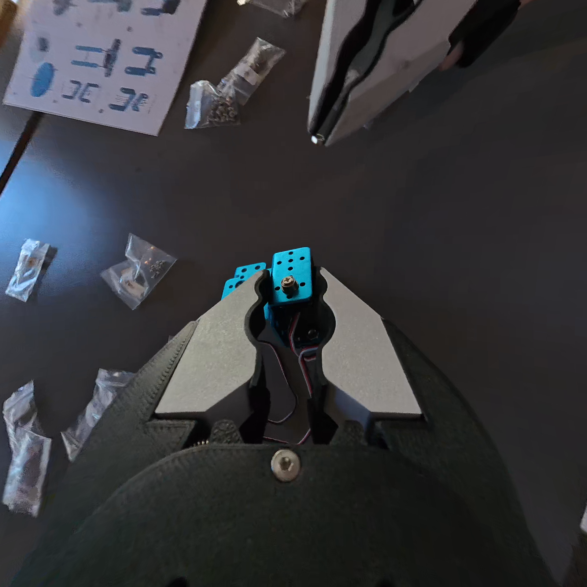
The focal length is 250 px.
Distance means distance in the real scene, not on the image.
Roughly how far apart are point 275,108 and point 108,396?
28.4 centimetres

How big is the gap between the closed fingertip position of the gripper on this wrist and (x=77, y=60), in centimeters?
40.3

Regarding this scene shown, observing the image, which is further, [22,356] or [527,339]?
[22,356]

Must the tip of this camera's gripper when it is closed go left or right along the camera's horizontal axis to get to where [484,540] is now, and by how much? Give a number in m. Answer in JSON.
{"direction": "right", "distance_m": 0.032}

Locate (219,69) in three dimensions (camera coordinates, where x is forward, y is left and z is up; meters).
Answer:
(0.244, 0.073, 0.222)

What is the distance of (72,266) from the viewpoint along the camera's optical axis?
24.8cm

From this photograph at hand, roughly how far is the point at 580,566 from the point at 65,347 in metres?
0.381

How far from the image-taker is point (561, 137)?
0.519 ft

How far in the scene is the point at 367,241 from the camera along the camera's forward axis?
0.178m

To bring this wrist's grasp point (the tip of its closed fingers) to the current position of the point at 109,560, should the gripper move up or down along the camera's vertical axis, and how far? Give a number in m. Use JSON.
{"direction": "down", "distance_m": 0.057}

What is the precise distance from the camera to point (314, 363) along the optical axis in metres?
0.173

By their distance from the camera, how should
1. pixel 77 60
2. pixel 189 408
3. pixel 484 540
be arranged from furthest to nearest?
pixel 77 60 → pixel 189 408 → pixel 484 540

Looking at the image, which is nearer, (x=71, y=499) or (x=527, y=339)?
(x=71, y=499)

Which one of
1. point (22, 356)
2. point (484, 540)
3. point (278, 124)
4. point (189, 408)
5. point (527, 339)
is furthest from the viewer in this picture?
point (22, 356)

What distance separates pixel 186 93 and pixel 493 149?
279 mm

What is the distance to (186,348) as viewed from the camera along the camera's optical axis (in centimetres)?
8.3

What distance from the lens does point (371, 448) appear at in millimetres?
52

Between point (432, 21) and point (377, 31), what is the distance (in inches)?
2.27

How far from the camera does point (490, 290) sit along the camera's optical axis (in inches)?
6.06

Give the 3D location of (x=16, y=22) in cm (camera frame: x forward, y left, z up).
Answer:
(36.0, 40.5, 39.7)

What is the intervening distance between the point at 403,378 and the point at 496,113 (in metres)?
0.210

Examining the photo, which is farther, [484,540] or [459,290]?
[459,290]

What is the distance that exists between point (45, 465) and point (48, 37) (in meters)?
0.498

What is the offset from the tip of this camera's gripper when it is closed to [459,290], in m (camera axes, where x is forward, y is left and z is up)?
(0.006, -0.107, -0.012)

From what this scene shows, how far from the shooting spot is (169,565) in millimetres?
39

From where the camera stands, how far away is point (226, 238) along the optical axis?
209 mm

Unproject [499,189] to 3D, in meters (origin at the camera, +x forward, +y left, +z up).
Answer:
(0.162, -0.136, 0.069)
